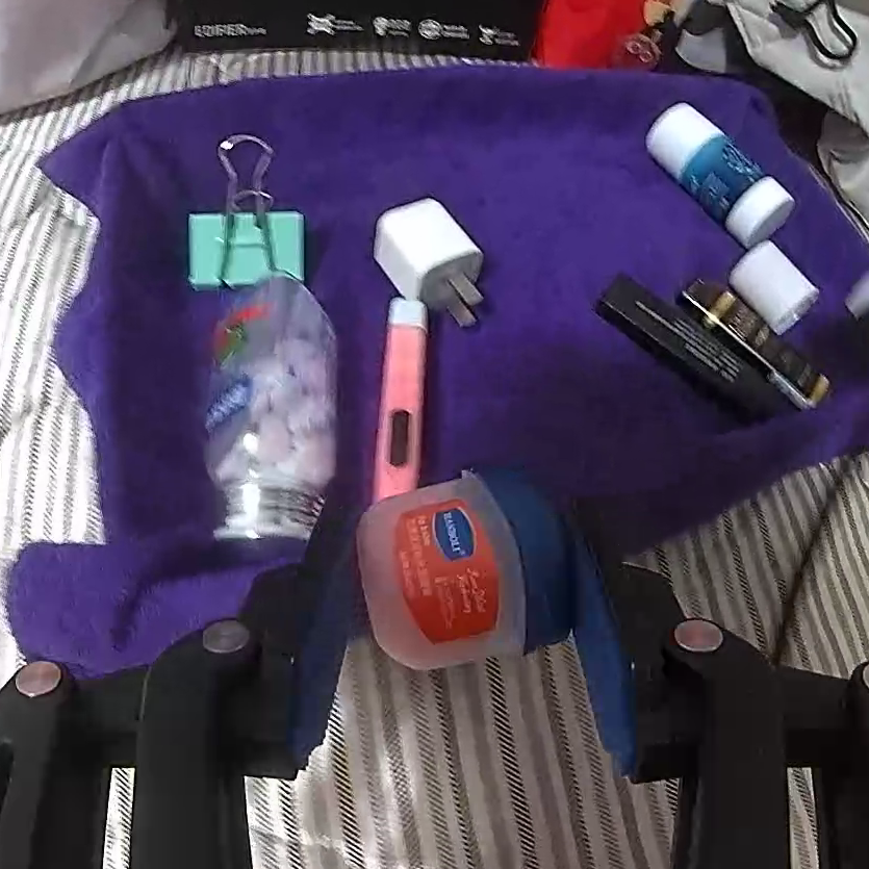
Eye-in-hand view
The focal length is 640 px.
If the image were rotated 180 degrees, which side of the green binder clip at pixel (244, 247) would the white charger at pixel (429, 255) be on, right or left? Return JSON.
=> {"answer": "left"}
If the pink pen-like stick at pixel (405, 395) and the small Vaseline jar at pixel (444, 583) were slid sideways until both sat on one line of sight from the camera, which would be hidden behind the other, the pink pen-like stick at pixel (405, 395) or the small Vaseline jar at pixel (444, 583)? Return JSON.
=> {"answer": "the pink pen-like stick"}
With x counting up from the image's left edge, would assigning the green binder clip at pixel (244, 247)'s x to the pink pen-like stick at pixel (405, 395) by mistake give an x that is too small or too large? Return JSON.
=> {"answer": "too small"}
